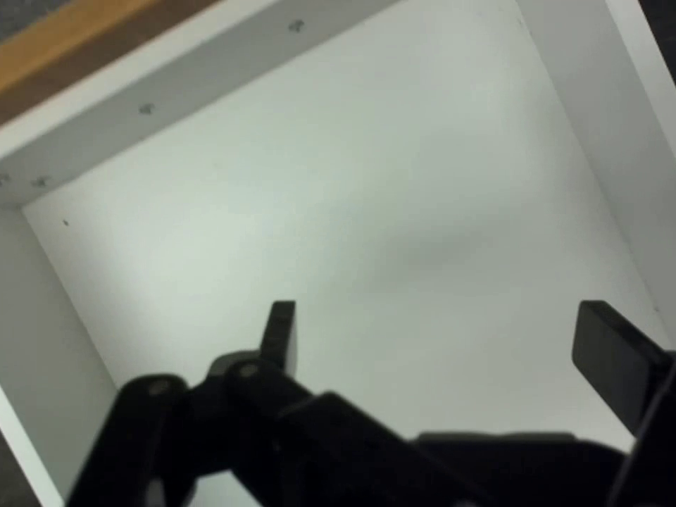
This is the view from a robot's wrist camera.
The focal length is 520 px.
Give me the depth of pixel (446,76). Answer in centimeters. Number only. 32.8
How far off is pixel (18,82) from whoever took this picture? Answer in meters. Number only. 0.227
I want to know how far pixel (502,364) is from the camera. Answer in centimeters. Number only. 35.5
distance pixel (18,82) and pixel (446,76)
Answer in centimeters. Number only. 23.6
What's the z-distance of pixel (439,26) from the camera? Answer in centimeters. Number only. 32.4
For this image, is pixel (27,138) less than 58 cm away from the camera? yes
